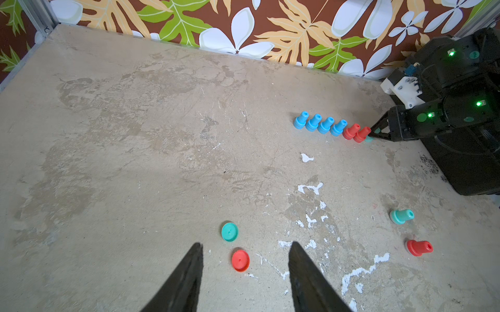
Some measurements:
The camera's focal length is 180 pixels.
Lining up with the red cap at (240, 260) — what's the left/right and up/down move for the gripper? Round it.

left 1 centimeter, then down 16 centimeters

So is the teal cap at (230, 229) left of the fingers, or right of them?

left

How far must the end effector move forward until its tips are level with the teal cap at (230, 229)? Round it.

13 centimeters

Work out how far the red cap at (240, 260) is from the camera's viewpoint. Round it.

26 centimeters

